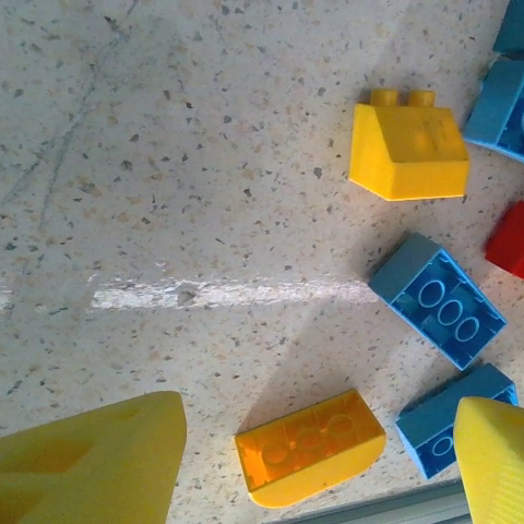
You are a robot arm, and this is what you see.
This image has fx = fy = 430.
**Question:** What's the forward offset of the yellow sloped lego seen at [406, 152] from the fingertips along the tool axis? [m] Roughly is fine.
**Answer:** 0.07 m

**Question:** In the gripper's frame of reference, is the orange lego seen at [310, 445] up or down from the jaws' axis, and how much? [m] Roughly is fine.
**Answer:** 0.09 m down

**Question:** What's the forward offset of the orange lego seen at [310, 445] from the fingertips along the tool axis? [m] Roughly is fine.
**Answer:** 0.06 m

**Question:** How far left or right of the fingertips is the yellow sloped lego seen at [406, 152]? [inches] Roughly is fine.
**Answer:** 1 in to the right

